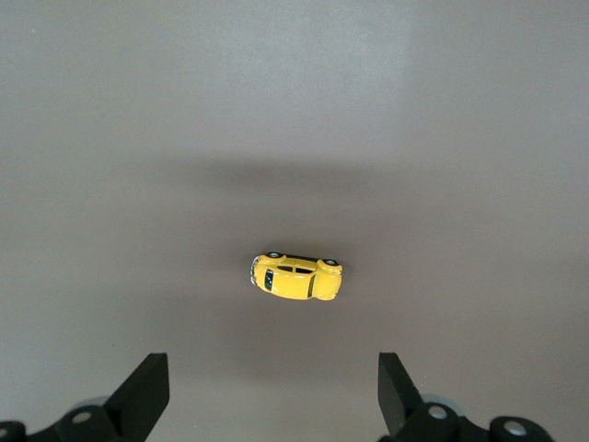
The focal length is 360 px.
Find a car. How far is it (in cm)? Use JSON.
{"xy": [295, 276], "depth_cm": 40.7}
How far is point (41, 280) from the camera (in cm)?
45.2
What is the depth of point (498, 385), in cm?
49.5
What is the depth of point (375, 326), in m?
0.47
